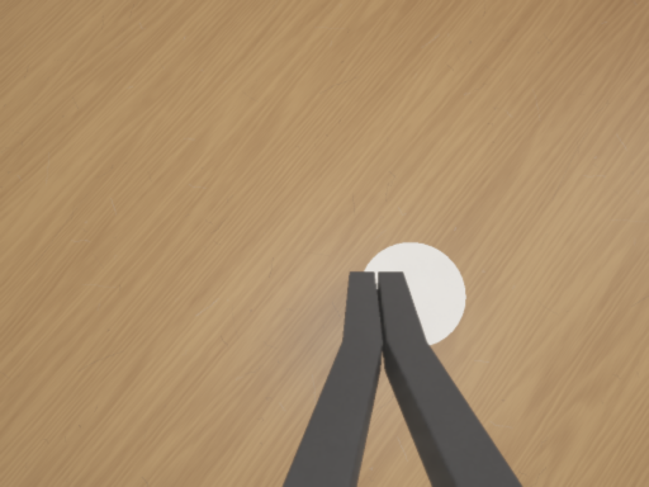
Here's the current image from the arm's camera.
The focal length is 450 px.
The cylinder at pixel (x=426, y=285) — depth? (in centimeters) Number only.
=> 22.0
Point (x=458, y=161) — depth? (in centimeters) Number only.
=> 28.5
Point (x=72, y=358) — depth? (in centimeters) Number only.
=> 27.0
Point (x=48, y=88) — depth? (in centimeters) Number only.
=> 31.6
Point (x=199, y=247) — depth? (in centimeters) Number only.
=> 28.1
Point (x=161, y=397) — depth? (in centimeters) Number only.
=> 26.1
